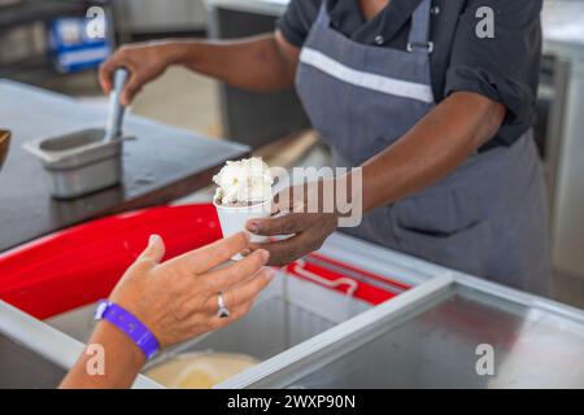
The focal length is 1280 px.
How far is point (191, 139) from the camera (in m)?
2.227
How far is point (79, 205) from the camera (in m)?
1.990
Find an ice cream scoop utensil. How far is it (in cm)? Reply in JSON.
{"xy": [116, 105], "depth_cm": 203.5}
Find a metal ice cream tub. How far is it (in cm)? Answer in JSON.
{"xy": [79, 162], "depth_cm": 197.6}
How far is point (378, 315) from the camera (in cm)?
171.0
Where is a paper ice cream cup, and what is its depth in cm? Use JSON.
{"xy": [240, 219], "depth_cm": 151.1}
